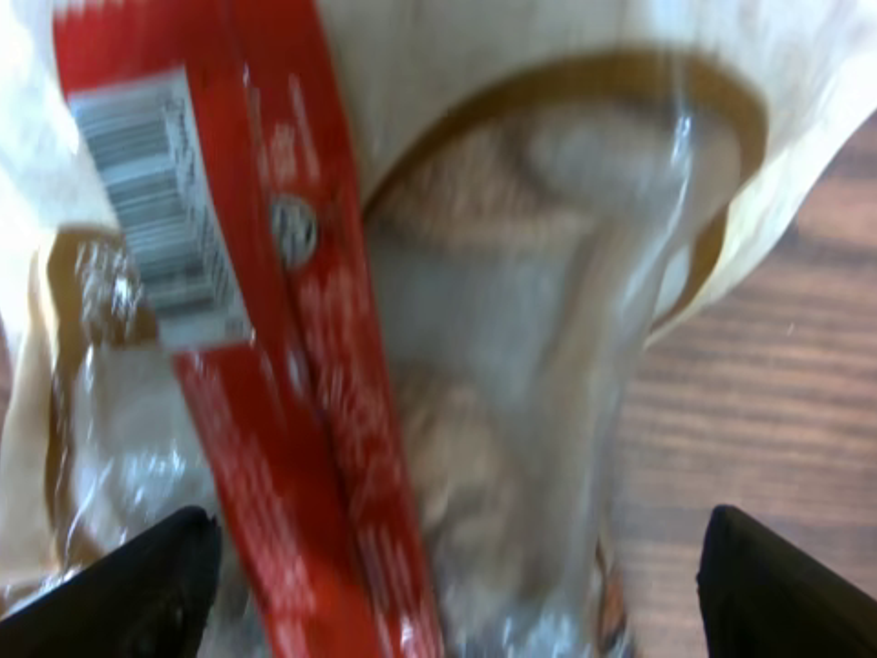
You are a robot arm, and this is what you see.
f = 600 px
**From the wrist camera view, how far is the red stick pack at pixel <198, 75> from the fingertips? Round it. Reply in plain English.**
The red stick pack at pixel <198, 75> lies roughly 0.07 meters from the fingertips.

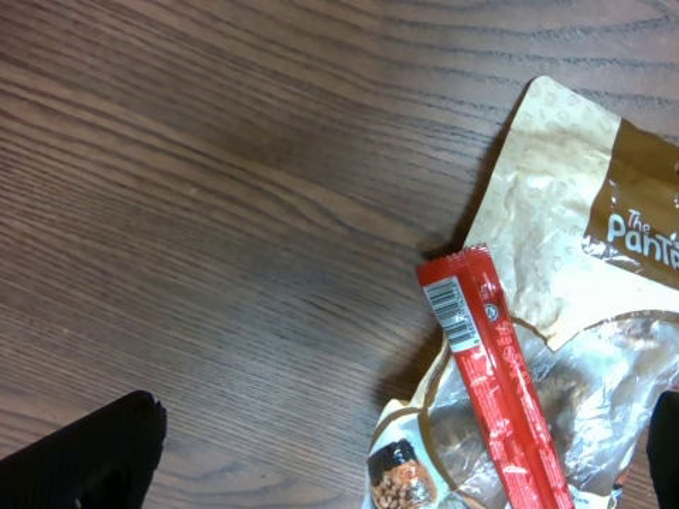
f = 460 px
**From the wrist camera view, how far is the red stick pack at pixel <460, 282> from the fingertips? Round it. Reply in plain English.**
The red stick pack at pixel <460, 282> lies roughly 0.11 meters from the fingertips.

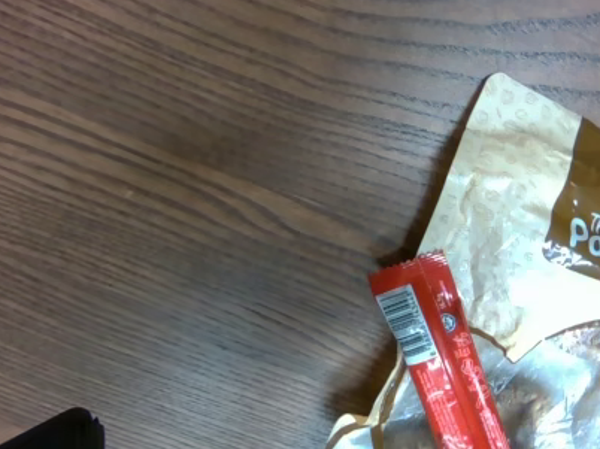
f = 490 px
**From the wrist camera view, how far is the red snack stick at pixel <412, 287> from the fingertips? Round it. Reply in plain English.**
The red snack stick at pixel <412, 287> lies roughly 0.11 meters from the fingertips.

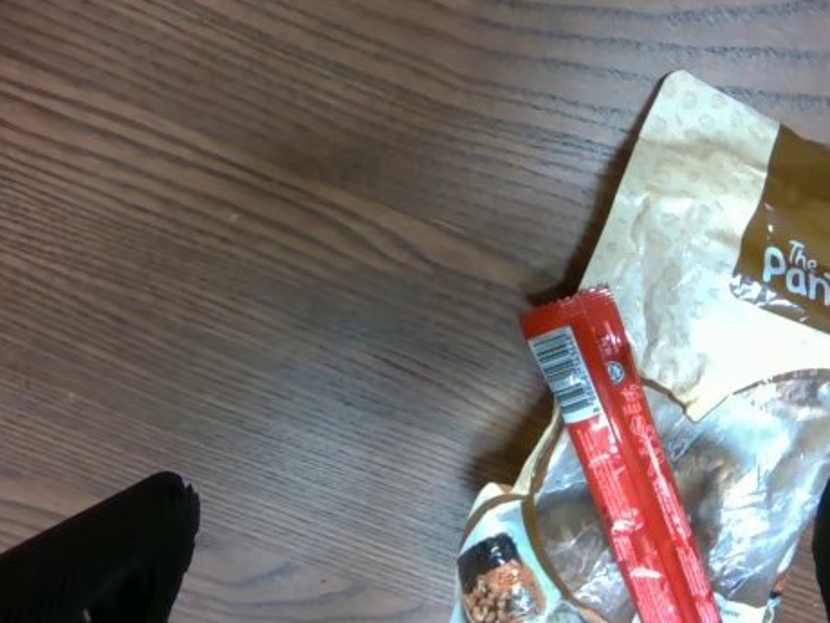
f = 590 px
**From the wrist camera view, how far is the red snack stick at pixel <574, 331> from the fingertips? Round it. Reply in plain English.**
The red snack stick at pixel <574, 331> lies roughly 0.11 meters from the fingertips.

